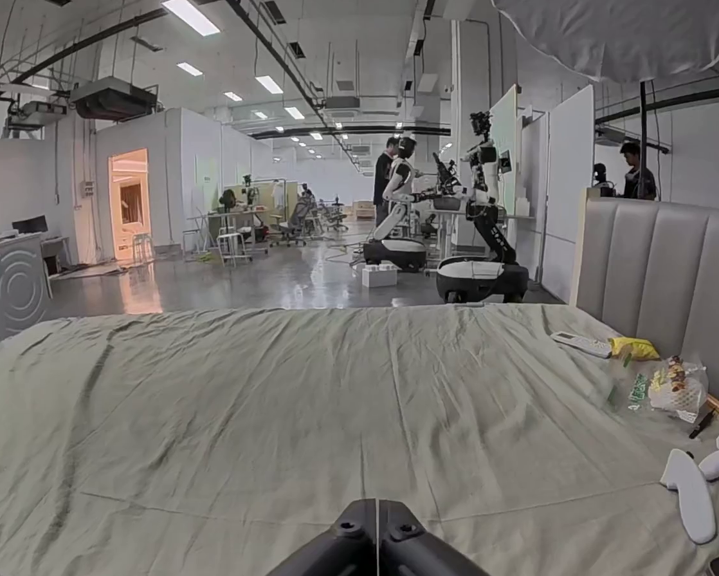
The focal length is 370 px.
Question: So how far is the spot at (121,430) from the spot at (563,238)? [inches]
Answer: The real-world distance between the spot at (121,430) and the spot at (563,238) is approximately 125.4 inches.

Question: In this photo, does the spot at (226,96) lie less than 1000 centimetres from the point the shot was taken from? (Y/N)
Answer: Y.

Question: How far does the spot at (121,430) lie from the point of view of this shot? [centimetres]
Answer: In this image, the depth of the spot at (121,430) is roughly 45.0 centimetres.

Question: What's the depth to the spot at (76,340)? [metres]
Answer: Relative to the camera, the spot at (76,340) sits at a depth of 0.847 metres.

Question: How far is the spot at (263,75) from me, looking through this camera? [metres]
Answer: From where the picture was taken, the spot at (263,75) is about 6.659 metres away.

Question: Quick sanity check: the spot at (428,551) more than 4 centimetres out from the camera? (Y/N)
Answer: Y.

